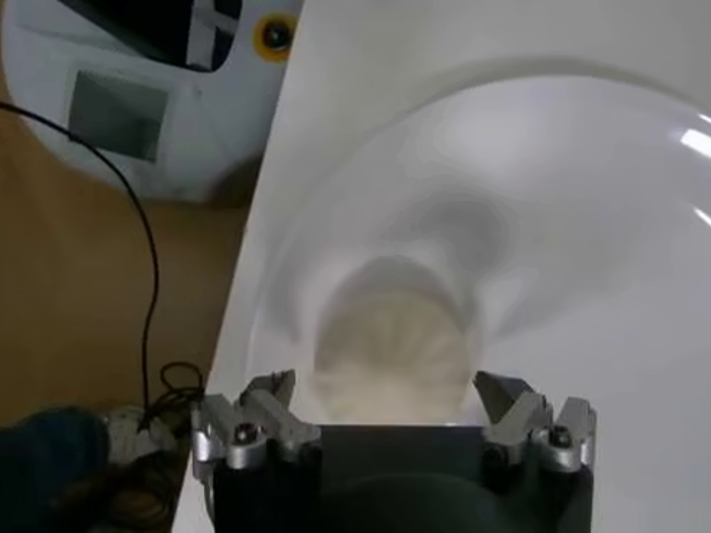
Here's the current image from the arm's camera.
- From the camera, how far is the point at <681, 483>? (in cm)
- Close to 25.5 cm.
- I'm trying to figure out if the point at <173, 112> or the point at <164, 312> is closer to the camera. Which?
- The point at <173, 112>, by the look of it.
- How far is the point at <164, 312> to the point at <68, 296>? (in cm)
- Best guess: 23.4 cm.
- Guess how far the point at <552, 319> is from the lens. (in cm)
- Estimated at 26.2 cm.
